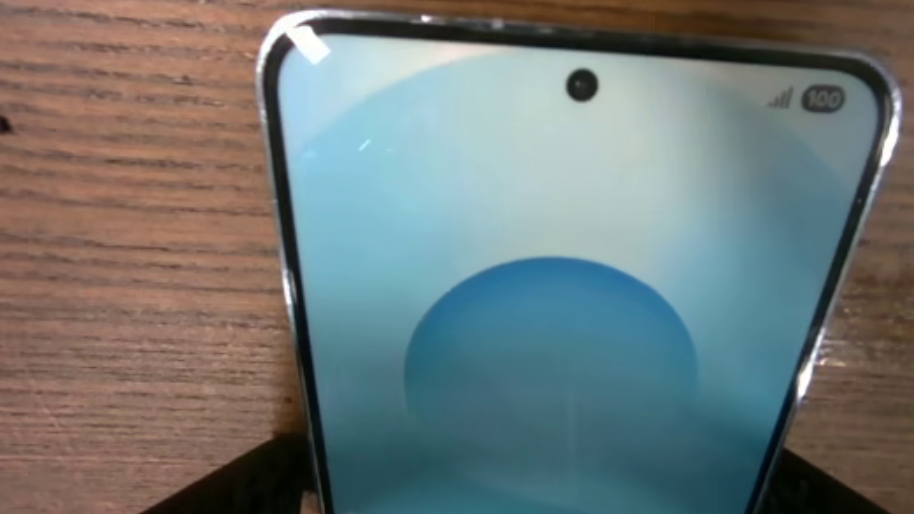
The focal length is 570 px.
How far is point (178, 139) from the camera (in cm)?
7.2
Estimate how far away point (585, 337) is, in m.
0.074
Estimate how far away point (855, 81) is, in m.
0.062
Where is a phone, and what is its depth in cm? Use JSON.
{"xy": [574, 199], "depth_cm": 6.6}
